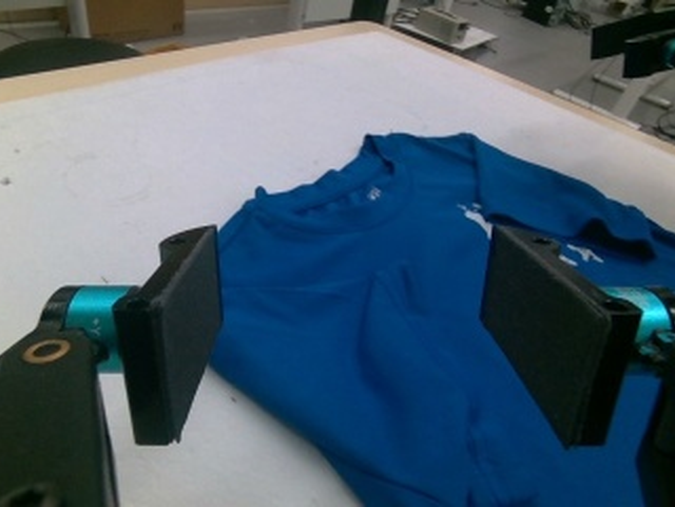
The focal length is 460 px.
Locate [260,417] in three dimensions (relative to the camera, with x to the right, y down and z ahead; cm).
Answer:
(-3.1, 6.5, 18.0)

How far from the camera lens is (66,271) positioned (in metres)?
0.212

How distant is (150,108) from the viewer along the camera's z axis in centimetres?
34.4

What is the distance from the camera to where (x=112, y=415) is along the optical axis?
16.7cm

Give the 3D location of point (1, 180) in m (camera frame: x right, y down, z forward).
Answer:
(-0.192, -0.042, 0.249)

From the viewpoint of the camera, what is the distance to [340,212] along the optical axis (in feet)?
0.931

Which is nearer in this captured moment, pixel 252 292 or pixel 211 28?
pixel 252 292

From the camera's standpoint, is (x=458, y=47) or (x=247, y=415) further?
(x=458, y=47)

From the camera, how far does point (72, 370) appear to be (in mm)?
61

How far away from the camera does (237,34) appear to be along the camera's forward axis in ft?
7.867

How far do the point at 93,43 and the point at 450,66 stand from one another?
815 millimetres

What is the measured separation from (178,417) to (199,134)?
0.942 feet

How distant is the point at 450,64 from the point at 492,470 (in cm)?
52.1

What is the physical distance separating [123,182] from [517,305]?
9.74 inches

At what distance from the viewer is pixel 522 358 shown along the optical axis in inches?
3.71

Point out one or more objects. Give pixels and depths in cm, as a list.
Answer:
- blue T-shirt (412,307): 23.7 cm

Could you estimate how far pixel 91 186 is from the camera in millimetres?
261

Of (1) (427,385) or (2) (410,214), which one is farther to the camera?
(2) (410,214)
